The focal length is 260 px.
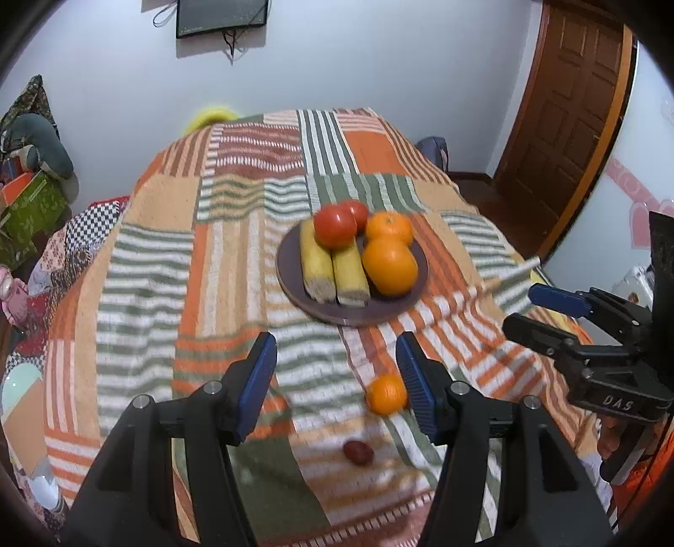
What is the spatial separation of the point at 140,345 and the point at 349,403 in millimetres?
237

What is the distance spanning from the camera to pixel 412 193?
0.492 m

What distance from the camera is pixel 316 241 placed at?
304 mm

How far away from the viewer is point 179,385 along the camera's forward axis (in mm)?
198

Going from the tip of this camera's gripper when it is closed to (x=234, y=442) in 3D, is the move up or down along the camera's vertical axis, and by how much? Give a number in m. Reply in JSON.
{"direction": "down", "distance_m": 0.018}

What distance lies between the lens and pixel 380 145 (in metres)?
0.559

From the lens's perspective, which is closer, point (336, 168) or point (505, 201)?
point (336, 168)

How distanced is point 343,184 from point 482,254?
274mm

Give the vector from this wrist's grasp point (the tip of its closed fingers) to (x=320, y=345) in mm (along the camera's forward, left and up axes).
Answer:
(120, 18, -38)

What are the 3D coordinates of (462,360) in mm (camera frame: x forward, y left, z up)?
(243, -133, -95)

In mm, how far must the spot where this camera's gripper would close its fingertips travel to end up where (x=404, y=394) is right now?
112

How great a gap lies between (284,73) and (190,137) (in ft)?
2.801

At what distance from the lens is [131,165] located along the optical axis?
94.2 cm

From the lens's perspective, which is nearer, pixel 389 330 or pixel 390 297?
pixel 389 330

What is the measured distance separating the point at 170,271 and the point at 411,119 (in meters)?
1.596

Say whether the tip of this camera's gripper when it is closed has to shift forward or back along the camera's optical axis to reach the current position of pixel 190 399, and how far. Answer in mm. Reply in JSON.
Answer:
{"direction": "back", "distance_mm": 62}

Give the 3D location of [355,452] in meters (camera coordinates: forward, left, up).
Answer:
(0.169, -0.014, -0.143)

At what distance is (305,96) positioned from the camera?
1.087 m

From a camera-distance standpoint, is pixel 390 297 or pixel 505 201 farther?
pixel 505 201

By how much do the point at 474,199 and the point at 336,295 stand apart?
187.4cm

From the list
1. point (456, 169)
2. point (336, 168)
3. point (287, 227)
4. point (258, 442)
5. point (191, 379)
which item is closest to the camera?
point (258, 442)

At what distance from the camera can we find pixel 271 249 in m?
0.331

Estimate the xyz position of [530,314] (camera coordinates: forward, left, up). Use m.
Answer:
(0.292, -0.275, -0.061)

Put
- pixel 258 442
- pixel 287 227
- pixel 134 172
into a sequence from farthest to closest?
pixel 134 172 → pixel 287 227 → pixel 258 442

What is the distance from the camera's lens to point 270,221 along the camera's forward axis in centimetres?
36.3

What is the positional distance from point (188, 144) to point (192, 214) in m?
0.186

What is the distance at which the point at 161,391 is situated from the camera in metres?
0.182
